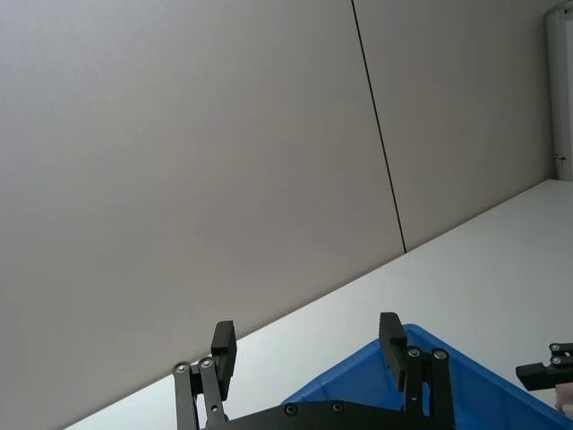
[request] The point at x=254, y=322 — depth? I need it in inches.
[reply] 23.6 inches
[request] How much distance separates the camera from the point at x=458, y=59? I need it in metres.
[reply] 0.660 metres
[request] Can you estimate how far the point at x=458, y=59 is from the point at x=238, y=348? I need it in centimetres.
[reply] 65.2 centimetres
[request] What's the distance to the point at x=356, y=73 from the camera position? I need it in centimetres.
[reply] 59.1 centimetres
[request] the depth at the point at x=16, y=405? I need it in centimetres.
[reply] 48.3 centimetres
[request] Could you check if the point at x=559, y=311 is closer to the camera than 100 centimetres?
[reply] yes
